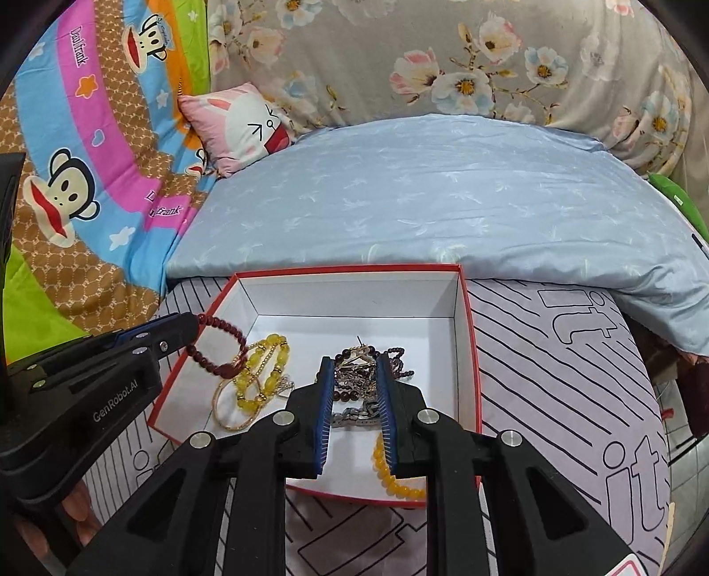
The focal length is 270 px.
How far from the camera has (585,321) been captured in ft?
0.71

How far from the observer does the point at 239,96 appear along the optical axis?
69.5 cm

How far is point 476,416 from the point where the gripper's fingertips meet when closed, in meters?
0.07

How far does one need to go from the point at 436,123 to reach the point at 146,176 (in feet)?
2.84

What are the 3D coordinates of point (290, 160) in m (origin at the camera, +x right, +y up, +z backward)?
(-0.187, 0.389, -0.694)

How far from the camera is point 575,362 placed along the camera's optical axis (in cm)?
18.8

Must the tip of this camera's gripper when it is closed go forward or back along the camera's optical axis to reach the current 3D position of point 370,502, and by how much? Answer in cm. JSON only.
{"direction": "back", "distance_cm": 2.3}

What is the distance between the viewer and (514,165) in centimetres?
47.2

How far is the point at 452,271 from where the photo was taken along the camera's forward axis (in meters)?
0.22

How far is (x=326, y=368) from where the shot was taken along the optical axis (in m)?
0.11

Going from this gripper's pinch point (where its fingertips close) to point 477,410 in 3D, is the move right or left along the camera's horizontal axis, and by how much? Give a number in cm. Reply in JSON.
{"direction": "right", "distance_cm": 6.5}

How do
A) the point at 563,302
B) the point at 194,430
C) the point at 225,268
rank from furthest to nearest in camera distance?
1. the point at 225,268
2. the point at 563,302
3. the point at 194,430

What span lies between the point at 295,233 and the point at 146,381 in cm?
31.4

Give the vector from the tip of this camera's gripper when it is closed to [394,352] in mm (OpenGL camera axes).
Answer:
(34, -13, -114)

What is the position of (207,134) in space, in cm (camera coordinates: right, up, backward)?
(-47.0, 51.6, -66.2)

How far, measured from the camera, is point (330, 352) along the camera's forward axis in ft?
0.84

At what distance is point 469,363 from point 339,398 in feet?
0.35

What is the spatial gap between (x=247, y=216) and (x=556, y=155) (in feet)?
2.64

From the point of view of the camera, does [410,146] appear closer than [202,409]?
No

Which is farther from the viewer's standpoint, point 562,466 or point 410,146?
point 410,146

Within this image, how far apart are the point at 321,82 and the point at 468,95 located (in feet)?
1.70

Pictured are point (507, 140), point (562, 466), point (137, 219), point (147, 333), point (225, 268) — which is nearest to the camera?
point (147, 333)

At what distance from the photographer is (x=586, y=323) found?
0.21 m

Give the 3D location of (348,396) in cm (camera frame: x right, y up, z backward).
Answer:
(-0.6, -8.0, -21.4)

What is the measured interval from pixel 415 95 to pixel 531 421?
99.3cm

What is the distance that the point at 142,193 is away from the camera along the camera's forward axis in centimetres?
45.1
